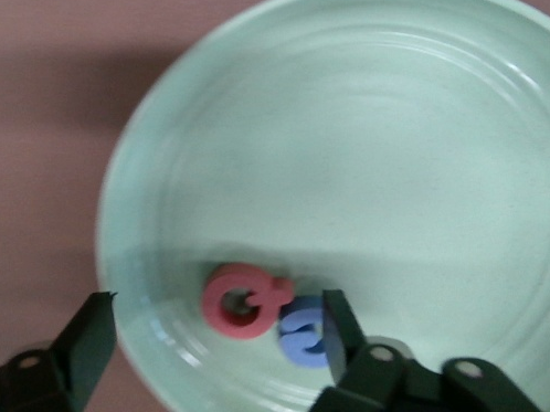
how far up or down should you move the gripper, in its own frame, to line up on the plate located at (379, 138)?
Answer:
Up by 6.3 cm
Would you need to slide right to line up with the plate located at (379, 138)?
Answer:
Yes
